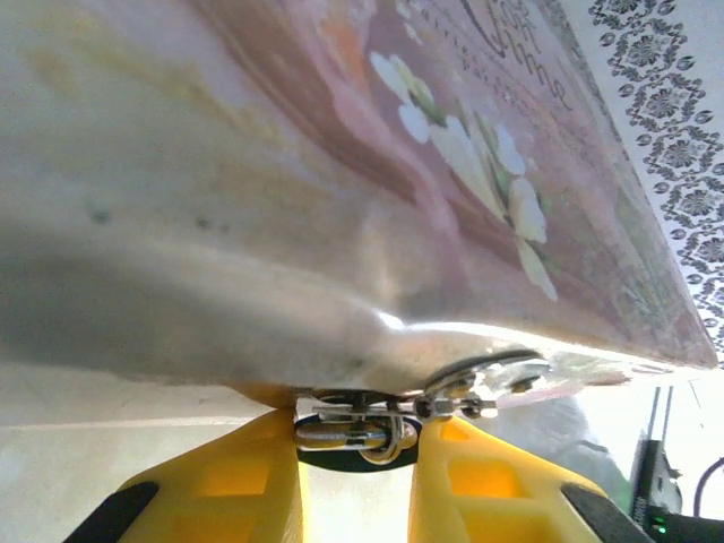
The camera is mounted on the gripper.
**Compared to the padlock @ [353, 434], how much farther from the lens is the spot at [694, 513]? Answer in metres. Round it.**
0.36 m.

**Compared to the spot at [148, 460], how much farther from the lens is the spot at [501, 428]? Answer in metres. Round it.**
0.12 m.

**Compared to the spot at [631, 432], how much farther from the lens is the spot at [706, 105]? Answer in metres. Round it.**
0.08 m.

